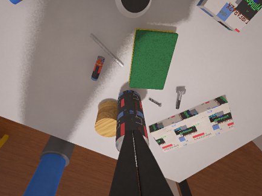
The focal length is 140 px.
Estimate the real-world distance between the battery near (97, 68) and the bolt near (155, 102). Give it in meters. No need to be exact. distance from the battery near (97, 68) to the bolt near (155, 102) is roughly 0.15 meters
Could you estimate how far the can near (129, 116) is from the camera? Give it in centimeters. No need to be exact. Measured from the camera, the can near (129, 116) is 24 centimeters away.
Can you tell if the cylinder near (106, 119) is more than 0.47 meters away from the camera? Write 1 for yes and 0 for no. 0
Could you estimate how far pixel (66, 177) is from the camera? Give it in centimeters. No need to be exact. Pixel (66, 177) appears at a camera distance of 228 centimeters.
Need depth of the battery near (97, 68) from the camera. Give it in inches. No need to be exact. The battery near (97, 68) is at a depth of 11 inches.
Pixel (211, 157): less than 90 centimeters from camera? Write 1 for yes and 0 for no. 1
